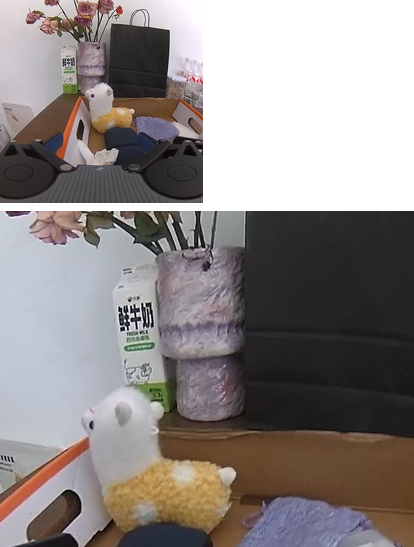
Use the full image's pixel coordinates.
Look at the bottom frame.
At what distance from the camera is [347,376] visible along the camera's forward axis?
0.45 meters

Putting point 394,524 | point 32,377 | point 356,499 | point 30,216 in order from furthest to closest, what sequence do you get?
point 32,377 → point 30,216 → point 356,499 → point 394,524

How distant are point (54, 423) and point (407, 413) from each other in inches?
31.84

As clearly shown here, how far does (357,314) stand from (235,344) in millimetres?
167

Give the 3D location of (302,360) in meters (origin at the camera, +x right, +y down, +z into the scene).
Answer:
(0.112, -0.024, 0.471)

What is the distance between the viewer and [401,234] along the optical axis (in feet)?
1.24

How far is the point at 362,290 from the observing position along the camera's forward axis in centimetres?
41.8

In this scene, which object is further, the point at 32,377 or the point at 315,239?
the point at 32,377

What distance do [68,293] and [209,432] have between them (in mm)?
595

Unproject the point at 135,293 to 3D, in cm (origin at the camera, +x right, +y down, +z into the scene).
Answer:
(-11.0, -13.1, 59.7)

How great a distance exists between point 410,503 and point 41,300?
0.84 meters

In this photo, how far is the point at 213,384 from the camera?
55.8 cm

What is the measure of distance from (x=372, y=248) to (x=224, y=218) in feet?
0.82

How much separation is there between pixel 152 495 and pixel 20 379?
823 mm

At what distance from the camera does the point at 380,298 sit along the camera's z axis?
0.41 m

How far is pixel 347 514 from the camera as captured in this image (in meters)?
0.28

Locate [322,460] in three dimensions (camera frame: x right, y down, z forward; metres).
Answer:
(0.094, 0.065, 0.313)

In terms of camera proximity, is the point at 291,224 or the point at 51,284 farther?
the point at 51,284

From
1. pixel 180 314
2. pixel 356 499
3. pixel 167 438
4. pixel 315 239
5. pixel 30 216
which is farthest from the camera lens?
pixel 30 216

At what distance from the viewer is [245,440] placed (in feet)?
1.10

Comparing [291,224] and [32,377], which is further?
[32,377]

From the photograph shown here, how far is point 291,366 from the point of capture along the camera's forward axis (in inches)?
18.91

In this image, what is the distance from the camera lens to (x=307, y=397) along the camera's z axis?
476mm
